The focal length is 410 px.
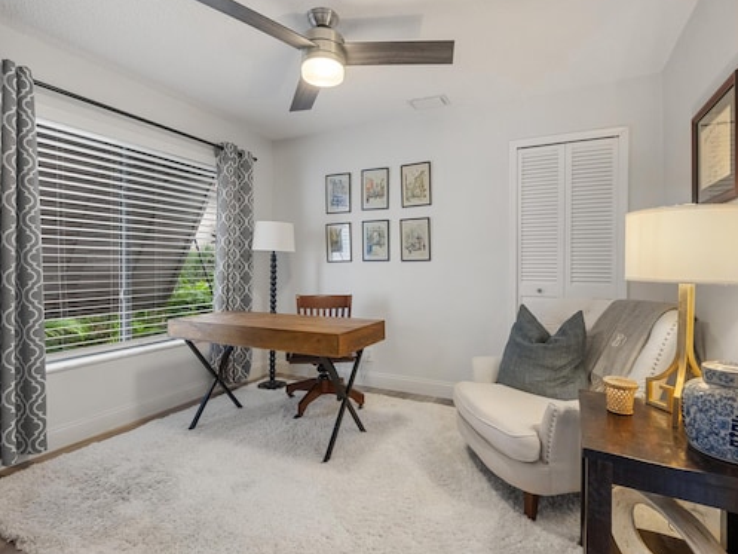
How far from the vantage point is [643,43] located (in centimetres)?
230

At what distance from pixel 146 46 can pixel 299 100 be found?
0.98 metres

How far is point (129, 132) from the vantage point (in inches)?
113

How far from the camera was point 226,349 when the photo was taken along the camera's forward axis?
2940 millimetres

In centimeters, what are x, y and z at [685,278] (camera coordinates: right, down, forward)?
(90, 0, 113)

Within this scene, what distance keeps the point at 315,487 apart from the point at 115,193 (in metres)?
2.41

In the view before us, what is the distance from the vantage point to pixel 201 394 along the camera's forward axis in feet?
11.4

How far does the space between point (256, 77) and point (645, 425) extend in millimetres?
2902

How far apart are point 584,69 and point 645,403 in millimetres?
2185

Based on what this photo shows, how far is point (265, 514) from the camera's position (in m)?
1.81

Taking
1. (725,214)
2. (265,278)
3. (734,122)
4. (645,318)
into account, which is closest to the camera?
(725,214)

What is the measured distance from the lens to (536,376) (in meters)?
2.19

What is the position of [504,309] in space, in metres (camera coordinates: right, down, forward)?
(1.06, 0.25, 3.15)

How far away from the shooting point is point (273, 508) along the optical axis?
6.08 ft

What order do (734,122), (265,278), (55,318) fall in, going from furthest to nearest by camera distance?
(265,278), (55,318), (734,122)

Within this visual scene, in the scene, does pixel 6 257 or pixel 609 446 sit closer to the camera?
pixel 609 446

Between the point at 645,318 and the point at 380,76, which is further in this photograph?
the point at 380,76

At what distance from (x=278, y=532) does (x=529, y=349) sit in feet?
5.03

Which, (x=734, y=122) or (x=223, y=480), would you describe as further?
(x=223, y=480)

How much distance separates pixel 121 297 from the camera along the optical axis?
9.82 feet

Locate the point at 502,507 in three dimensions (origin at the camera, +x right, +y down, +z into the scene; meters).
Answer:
(0.60, 1.03, 1.82)

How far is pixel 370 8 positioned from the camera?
201 centimetres

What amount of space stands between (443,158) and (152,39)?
7.05 ft
